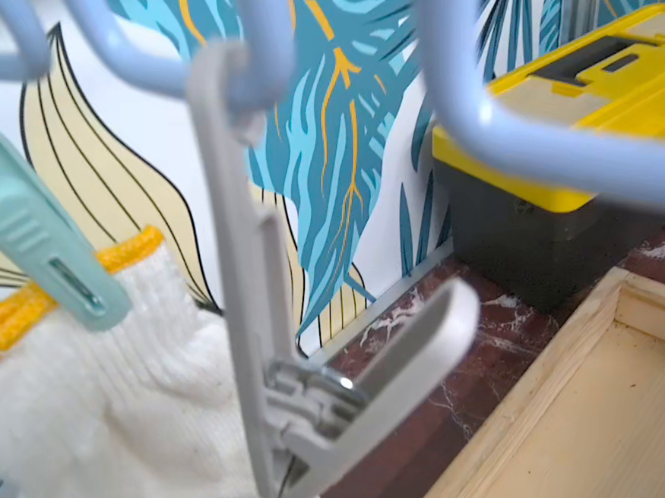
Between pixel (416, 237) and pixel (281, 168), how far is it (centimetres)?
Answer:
23.2 centimetres
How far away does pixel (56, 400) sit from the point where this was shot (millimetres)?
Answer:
165 millimetres
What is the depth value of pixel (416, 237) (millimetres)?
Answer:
638 millimetres
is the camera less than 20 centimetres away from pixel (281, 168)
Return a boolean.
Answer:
false
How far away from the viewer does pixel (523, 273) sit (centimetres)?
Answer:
51.6 centimetres
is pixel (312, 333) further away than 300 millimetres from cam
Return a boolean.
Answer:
true
